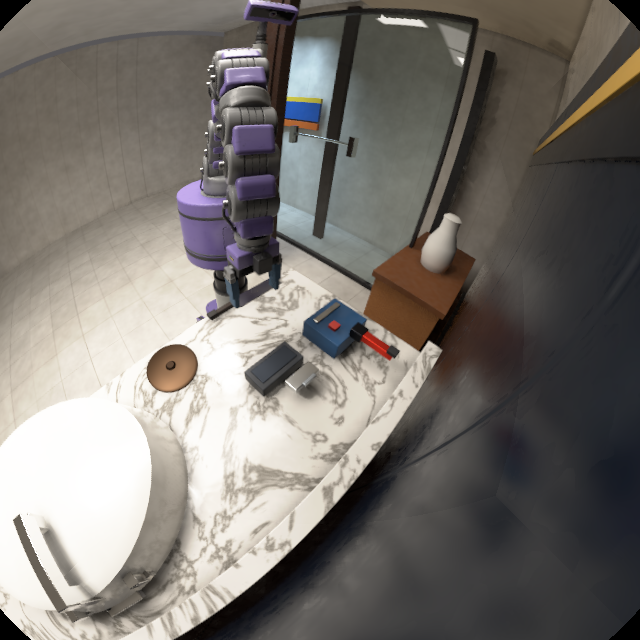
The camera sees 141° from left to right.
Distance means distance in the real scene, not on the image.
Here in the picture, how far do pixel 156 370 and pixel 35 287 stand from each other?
119.63 inches

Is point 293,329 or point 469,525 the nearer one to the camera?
point 469,525

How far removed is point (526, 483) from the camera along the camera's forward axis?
92 mm

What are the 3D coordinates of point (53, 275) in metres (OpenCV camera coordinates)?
(-3.038, -0.507, 1.810)

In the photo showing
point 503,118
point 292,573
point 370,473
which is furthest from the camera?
point 503,118

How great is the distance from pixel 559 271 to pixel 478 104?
1.956 m

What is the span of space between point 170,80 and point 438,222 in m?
4.248

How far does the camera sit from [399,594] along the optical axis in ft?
0.319

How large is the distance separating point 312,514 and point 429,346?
531 millimetres

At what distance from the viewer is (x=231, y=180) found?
353mm

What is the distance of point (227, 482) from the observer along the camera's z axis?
0.442m

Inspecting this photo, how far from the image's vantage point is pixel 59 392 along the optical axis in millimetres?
1088

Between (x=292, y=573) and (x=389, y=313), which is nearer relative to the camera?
(x=292, y=573)

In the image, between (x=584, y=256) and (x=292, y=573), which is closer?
(x=584, y=256)

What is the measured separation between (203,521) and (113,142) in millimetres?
4419

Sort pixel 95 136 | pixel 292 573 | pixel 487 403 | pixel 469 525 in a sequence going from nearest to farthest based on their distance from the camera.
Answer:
pixel 469 525, pixel 487 403, pixel 292 573, pixel 95 136

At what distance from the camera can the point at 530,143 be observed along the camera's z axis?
1180mm

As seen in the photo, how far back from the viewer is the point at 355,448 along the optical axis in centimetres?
47.8

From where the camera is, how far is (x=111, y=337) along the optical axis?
147.9 centimetres

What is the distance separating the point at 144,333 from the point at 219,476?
1.540 meters

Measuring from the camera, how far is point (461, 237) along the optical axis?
6.693 feet

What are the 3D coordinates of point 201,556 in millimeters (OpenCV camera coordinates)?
(-231, 461, 318)

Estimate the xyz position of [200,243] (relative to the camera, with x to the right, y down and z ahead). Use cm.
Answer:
(-40.9, -26.2, 80.0)
